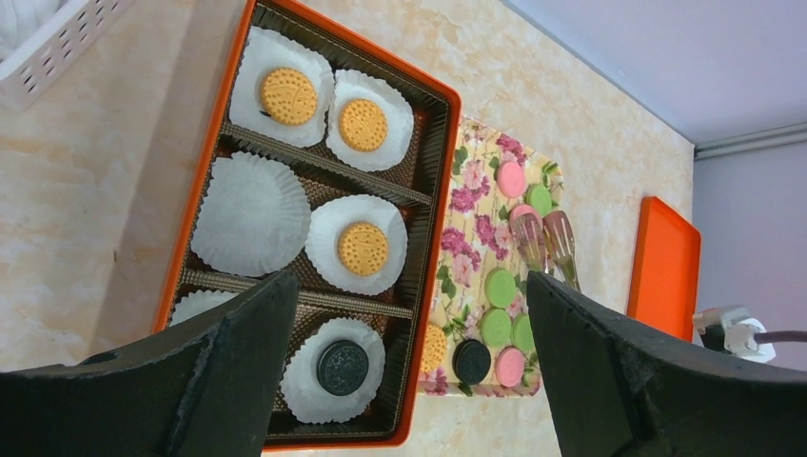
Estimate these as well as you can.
### To bring the orange cookie at pixel [286, 88] into the middle of the view after focusing on the pink cookie at pixel [511, 357], should I tell the operator to pan right or left?
left

### With image x growing to the right, if the target is the pink cookie at pixel [511, 357] and the gripper is at the orange cookie at pixel [286, 88], is the error (target x minus gripper x) negative or positive?
positive

### Taking the top-left corner as the origin, which would have the minimum y pixel coordinate, the pink cookie at pixel [511, 357] or the orange cookie at pixel [286, 88]?
the orange cookie

